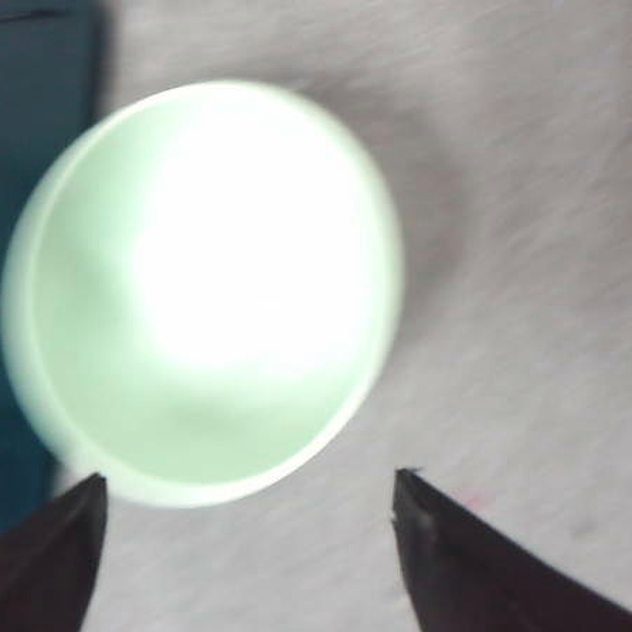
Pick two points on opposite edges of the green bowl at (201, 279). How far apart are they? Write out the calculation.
Physical size ~ 13.9 cm
Opposite edges: (201, 84), (201, 503)
Apparent size = 503 - 84 = 419 px
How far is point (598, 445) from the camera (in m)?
0.22
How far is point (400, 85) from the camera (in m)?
0.25
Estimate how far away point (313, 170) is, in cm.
21.8
